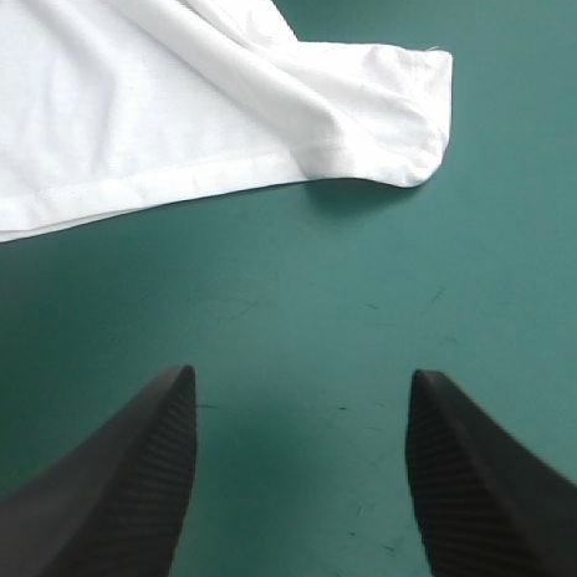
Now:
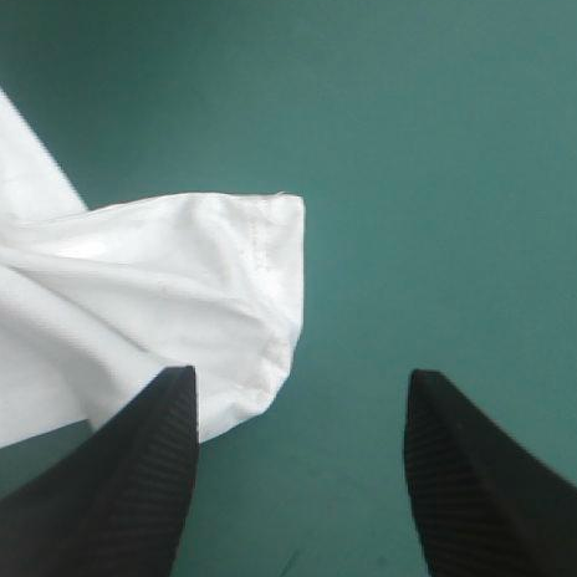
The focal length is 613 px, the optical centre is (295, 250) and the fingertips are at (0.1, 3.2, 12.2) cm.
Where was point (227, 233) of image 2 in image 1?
[399, 71]
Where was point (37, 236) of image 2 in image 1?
[282, 49]
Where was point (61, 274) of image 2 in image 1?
[298, 69]
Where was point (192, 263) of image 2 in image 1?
[378, 79]
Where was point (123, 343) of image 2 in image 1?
[339, 112]
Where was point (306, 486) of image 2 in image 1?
[451, 240]
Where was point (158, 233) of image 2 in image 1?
[355, 61]
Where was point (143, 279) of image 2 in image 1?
[349, 79]
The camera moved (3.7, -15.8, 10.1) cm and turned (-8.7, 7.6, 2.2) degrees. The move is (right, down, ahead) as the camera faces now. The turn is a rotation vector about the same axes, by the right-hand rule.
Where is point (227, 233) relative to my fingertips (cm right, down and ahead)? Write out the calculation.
In image 1: (399, 71)
Lens distortion: small
With the camera's turn undone = (399, 71) rotated by (8.7, -7.6, -2.2) degrees = (311, -35)
Disparity in y = -35 − 233 = -268 px
Pixels from centre = -35 − 250 = -285 px
Depth = (focal length × move down − pixels from centre × move ahead) / disparity = (613 × (-15.8) − (-285) × 10.1) / (-268) = (-9685.4 − (-2878.5)) / (-268) = -6806.9 / (-268) = 25.4 cm
Right of the camera = (x − centre x) × depth / focal length = (227 − 295) × 25.4 / 613 = -2.8 cm
Down from the camera = (y − centre y) × depth / focal length = (233 − 250) × 25.4 / 613 = -0.7 cm
Offset = (right, down, depth) − fingertips = (-2.8, -0.7, 25.4) − (0.1, 3.2, 12.2) = (-2.9, -3.9, 13.2) cm
Between the fingers? no
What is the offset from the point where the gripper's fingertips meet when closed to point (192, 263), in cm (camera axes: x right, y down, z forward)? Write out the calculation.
In image 1: (378, 79)
Lens distortion: small
With the camera's turn undone = (378, 79) rotated by (8.7, -7.6, -2.2) degrees = (290, -26)
Disparity in y = -26 − 263 = -289 px
Pixels from centre = -26 − 250 = -276 px
Depth = (focal length × move down − pixels from centre × move ahead) / disparity = (613 × (-15.8) − (-276) × 10.1) / (-289) = (-9685.4 − (-2787.6)) / (-289) = -6897.8 / (-289) = 23.9 cm
Right of the camera = (x − centre x) × depth / focal length = (192 − 295) × 23.9 / 613 = -4.0 cm
Down from the camera = (y − centre y) × depth / focal length = (263 − 250) × 23.9 / 613 = 0.5 cm
Offset = (right, down, depth) − fingertips = (-4.0, 0.5, 23.9) − (0.1, 3.2, 12.2) = (-4.1, -2.7, 11.7) cm
Between the fingers? no
